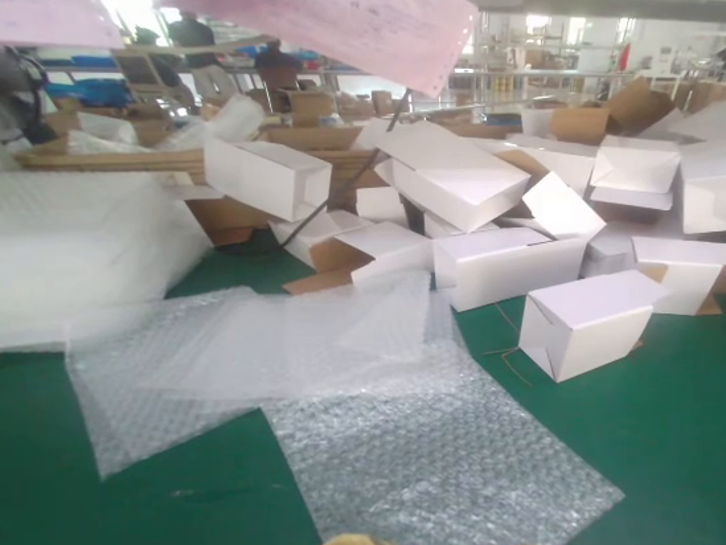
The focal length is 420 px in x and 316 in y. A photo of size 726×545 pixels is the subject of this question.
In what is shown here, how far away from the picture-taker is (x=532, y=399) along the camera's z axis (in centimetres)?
39.9

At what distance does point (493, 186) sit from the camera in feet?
1.594

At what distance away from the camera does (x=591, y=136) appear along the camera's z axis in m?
0.701

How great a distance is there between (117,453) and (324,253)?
367 mm

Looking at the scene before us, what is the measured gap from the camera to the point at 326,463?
1.185 feet

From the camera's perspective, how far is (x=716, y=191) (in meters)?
0.430

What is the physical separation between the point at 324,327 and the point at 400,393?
0.132 meters

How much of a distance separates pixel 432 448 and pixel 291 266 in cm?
55.3

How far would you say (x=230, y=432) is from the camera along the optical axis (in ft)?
1.363

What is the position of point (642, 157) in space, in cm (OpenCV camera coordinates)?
(37.3, -21.1, 49.5)

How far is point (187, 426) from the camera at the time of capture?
431 millimetres

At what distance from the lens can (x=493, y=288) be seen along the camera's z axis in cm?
51.5

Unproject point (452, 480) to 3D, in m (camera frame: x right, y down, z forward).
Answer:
(0.069, 0.218, 0.319)

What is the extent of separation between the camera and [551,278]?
52.7 cm

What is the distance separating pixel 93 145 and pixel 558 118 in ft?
2.418

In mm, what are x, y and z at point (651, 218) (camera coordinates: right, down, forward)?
(401, -106, 509)
